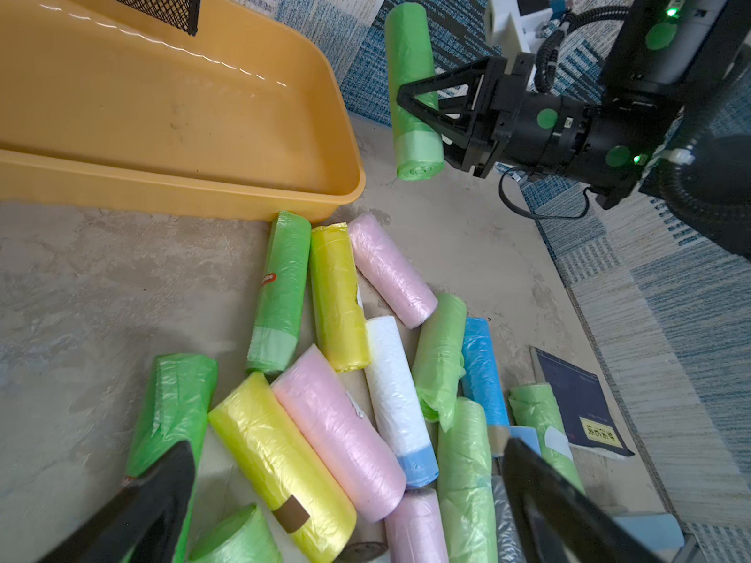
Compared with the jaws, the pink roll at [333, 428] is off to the left.
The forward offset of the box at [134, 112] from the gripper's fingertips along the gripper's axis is 282 mm.
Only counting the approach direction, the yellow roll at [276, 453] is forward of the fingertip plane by 79 mm.
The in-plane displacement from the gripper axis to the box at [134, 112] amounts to 212 mm left and 81 mm up.
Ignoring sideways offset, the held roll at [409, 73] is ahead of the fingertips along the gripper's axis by 274 mm.
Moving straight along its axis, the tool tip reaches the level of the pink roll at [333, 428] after 105 mm.
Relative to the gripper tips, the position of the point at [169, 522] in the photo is lower.
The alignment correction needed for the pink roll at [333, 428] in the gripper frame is 13 mm left and 123 mm down.
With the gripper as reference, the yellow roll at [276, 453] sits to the left.
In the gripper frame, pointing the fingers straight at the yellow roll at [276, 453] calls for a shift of 51 mm left and 115 mm down.
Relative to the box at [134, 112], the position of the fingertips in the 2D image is lower.
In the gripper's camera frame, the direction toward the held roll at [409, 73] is up.
